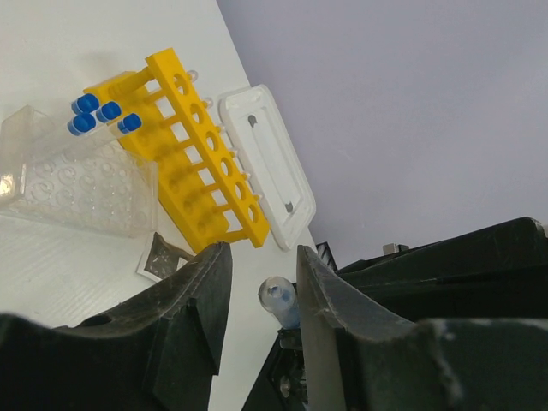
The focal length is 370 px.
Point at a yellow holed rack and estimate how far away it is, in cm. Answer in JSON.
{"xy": [192, 207], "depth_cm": 45.6}
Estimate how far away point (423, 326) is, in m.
0.033
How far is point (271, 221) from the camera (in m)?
0.656
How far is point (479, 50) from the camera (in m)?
0.647
